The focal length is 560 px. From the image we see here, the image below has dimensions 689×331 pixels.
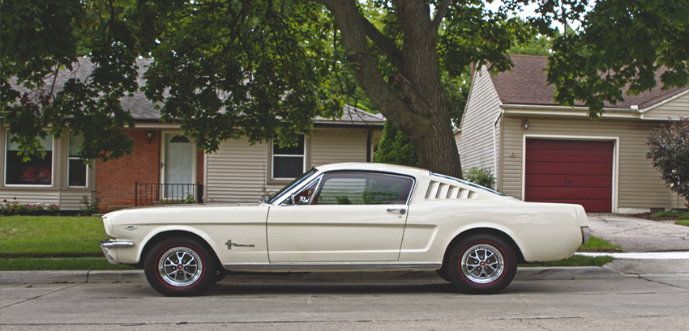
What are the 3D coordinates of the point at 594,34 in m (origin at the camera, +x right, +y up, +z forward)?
(3.72, 1.95, 8.40)

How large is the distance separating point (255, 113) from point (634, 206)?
11.6 metres

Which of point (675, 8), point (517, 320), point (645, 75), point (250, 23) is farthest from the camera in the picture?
point (250, 23)

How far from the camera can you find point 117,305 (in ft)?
19.0

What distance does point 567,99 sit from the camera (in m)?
9.82

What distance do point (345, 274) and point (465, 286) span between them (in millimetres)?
1981

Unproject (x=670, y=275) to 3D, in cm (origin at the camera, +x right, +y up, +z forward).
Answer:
(461, -156, 797)

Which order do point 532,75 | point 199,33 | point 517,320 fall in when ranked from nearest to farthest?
point 517,320, point 199,33, point 532,75

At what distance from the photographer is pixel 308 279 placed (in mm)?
7508

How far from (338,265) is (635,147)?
13168mm

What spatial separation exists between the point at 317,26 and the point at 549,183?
324 inches

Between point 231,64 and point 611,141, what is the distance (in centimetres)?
1154

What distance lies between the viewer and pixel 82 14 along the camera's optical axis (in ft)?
23.6

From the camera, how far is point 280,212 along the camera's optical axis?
240 inches

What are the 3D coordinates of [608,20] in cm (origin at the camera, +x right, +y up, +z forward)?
(358, 197, 766)

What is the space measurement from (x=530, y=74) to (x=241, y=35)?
11229 millimetres

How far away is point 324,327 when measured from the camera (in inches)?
187

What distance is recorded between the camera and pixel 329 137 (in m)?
16.3

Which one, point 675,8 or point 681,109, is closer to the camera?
point 675,8

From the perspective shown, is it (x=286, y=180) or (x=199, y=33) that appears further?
(x=286, y=180)

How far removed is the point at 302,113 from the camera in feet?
35.3

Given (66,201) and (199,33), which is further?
(66,201)

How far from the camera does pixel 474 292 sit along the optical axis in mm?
6191
